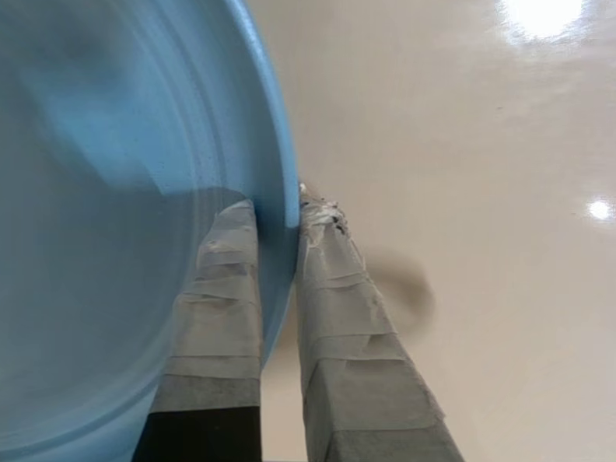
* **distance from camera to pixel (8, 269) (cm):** 17.0
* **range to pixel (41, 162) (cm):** 15.9
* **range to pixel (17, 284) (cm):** 17.2
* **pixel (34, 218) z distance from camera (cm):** 16.4
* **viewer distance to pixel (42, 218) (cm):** 16.4
